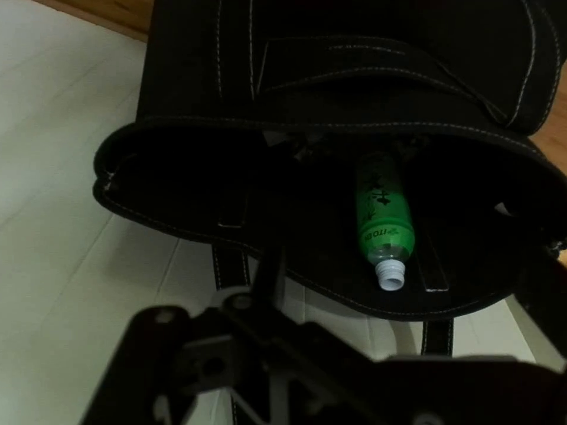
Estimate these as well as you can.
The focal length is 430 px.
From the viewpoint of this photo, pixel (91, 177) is 58.9 cm away.
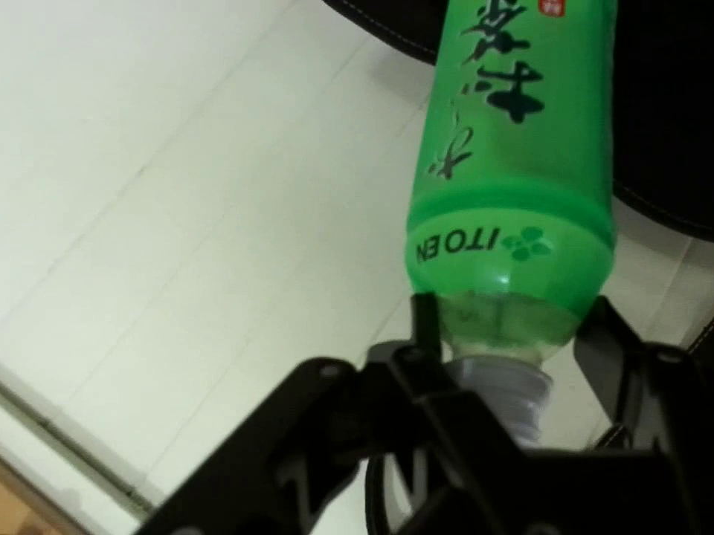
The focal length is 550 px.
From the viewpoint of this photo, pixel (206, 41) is 52.6 cm away.
